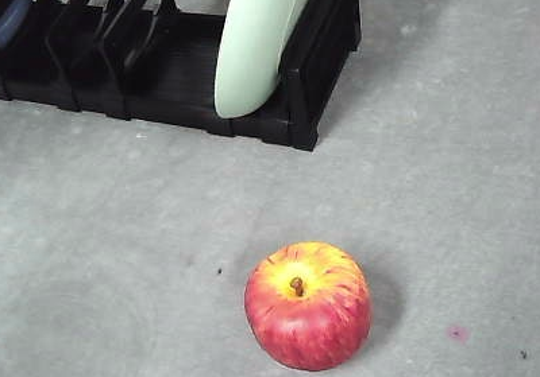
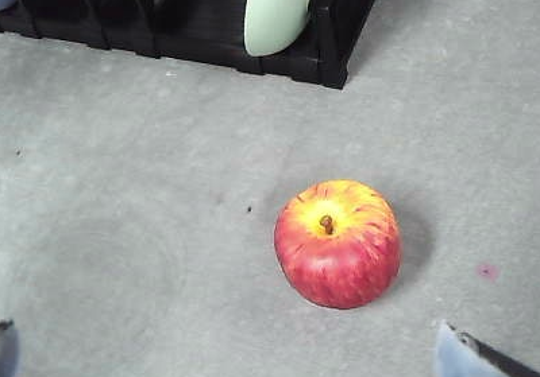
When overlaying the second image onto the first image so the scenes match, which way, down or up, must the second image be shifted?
down

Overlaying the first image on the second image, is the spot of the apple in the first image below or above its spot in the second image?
below

